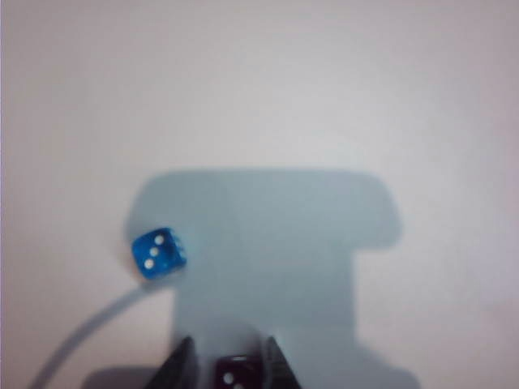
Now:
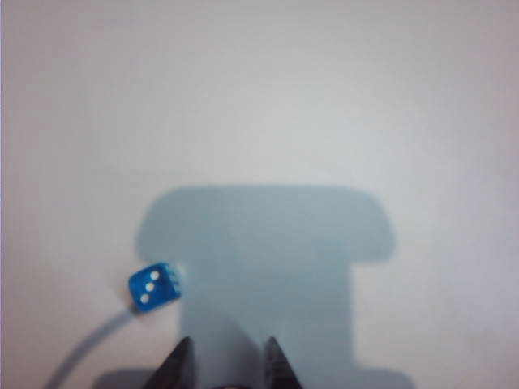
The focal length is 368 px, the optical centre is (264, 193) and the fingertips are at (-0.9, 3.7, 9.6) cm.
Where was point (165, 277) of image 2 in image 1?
[170, 242]
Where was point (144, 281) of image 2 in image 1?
[148, 246]
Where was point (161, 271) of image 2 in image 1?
[166, 236]
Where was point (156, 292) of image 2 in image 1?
[160, 257]
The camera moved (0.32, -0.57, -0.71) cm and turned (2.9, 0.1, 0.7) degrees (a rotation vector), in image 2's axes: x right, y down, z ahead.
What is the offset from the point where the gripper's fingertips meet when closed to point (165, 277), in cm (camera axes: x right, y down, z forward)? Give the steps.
Same point in image 1: (170, 242)
Lens distortion: small
Corrected for the turn = (170, 242) rotated by (-2.9, -0.1, -0.7) degrees = (169, 262)
Shift in y = 262 - 277 = -15 px
Pixels from centre = 262 - 193 = 69 px
Depth = (focal length * move down - pixels from centre * move ahead) / shift = (368 * (-0.57) - 69 * (-0.71)) / (-15) = (-209.76 - (-48.99)) / (-15) = -160.77 / (-15) = 10.7 cm
Right of the camera = (x - centre x) * depth / focal length = (165 - 264) * 10.7 / 368 = -2.9 cm
Down from the camera = (y - centre y) * depth / focal length = (277 - 193) * 10.7 / 368 = 2.4 cm
Offset = (right, down, depth) - fingertips = (-2.9, 2.4, 10.7) - (-0.9, 3.7, 9.6) = (-2.0, -1.3, 1.1) cm
Between the fingers? no
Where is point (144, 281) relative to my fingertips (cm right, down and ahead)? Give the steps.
Same point in image 1: (148, 246)
Lens distortion: small
Corrected for the turn = (148, 246) rotated by (-2.9, -0.1, -0.7) degrees = (147, 267)
Shift in y = 267 - 281 = -14 px
Pixels from centre = 267 - 193 = 74 px
Depth = (focal length * move down - pixels from centre * move ahead) / shift = (368 * (-0.57) - 74 * (-0.71)) / (-14) = (-209.76 - (-52.54)) / (-14) = -157.22 / (-14) = 11.2 cm
Right of the camera = (x - centre x) * depth / focal length = (144 - 264) * 11.2 / 368 = -3.7 cm
Down from the camera = (y - centre y) * depth / focal length = (281 - 193) * 11.2 / 368 = 2.7 cm
Offset = (right, down, depth) - fingertips = (-3.7, 2.7, 11.2) - (-0.9, 3.7, 9.6) = (-2.8, -1.0, 1.6) cm
Between the fingers? no
